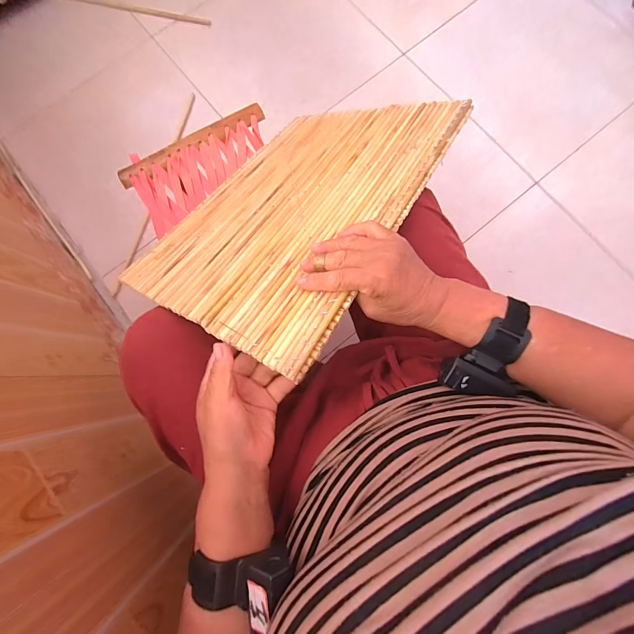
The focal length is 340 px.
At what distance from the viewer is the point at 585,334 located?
29.7 cm

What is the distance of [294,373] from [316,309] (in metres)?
0.068

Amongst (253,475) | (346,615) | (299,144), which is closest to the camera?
(346,615)

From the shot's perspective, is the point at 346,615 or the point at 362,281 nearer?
the point at 346,615

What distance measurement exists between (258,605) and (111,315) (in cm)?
74.7

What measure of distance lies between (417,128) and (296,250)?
24.7 centimetres

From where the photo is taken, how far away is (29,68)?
93.5cm

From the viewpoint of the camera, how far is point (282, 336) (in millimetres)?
327

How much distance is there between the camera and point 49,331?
539 millimetres

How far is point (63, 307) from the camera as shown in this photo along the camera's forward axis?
0.610 meters

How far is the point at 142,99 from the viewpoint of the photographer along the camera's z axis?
89.9 centimetres

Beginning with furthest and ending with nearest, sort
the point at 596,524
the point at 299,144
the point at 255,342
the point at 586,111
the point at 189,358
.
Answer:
the point at 586,111 → the point at 299,144 → the point at 189,358 → the point at 255,342 → the point at 596,524

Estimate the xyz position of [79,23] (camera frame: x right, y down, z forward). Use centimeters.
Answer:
(-67.4, -83.3, 95.1)

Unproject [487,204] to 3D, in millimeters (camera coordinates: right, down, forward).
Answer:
(433, -284, 850)

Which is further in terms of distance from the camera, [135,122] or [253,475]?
[135,122]

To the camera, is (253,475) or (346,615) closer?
(346,615)

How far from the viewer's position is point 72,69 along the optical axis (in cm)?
94.0

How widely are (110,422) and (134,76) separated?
925 millimetres

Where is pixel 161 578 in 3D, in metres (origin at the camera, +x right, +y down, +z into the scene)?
(-0.181, 0.304, 0.390)

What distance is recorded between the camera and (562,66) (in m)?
1.006

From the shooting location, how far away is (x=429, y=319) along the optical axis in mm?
333

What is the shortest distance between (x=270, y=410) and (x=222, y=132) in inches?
19.86

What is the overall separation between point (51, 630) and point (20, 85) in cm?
125.2
